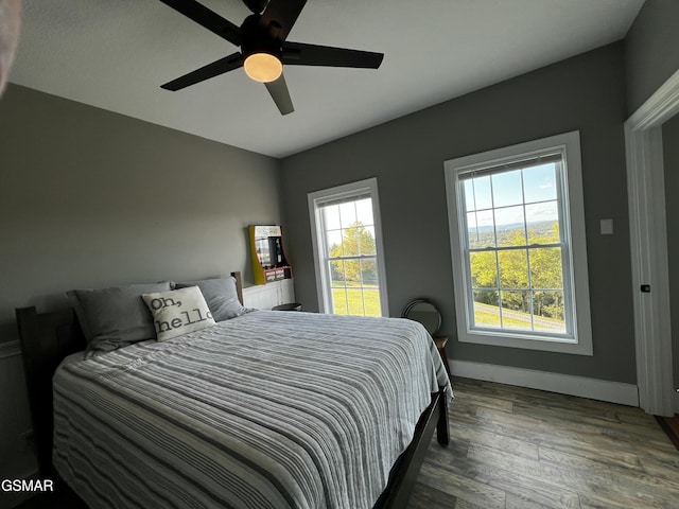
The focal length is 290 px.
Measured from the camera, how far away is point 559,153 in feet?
7.56

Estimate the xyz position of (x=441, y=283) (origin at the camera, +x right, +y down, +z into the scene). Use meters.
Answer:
(1.02, 0.29, 2.86)

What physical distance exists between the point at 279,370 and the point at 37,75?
242 centimetres

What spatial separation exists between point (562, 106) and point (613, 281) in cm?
140

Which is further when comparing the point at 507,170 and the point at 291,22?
the point at 507,170

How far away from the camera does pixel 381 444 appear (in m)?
1.18

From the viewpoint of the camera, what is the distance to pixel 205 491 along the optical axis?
0.84 meters

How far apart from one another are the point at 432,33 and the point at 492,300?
218 centimetres

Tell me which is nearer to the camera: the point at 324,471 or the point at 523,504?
the point at 324,471

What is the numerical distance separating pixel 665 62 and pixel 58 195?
12.6ft

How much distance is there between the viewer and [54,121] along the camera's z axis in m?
2.07

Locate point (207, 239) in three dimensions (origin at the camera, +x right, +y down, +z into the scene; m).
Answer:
(-1.37, -0.16, 2.99)

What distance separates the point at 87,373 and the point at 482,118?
11.0ft

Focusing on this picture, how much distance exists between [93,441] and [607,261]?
333 centimetres

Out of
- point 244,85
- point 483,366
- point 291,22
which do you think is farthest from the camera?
point 483,366

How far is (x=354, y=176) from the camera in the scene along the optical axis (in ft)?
10.8

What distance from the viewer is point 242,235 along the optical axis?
3.35 m

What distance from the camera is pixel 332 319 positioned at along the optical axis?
2.22 m

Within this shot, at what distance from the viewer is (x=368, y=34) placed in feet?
5.82

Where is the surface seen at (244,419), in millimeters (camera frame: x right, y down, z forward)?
(-334, 580, 1014)

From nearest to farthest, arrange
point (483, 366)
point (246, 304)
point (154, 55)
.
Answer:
point (154, 55), point (483, 366), point (246, 304)

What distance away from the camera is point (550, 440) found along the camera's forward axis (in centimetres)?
187

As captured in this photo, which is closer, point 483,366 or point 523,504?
point 523,504
